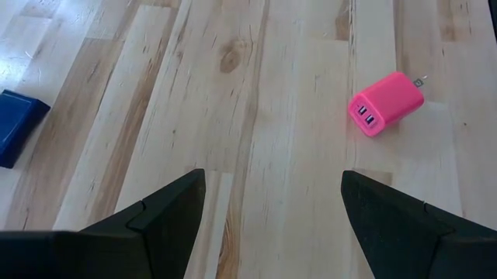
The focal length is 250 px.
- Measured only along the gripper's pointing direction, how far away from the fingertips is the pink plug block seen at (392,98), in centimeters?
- Around 8.9 cm to go.
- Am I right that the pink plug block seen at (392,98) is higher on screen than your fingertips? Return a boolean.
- True.
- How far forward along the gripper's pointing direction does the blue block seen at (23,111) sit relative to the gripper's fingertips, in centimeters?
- That'd be 10.9 cm.
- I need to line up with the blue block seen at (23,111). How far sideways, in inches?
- It's 7.9 in left.
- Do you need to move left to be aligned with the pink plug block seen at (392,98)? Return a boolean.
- False
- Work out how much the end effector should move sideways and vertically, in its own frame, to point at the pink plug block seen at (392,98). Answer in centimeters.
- Go 9.5 cm right and 2.2 cm up.
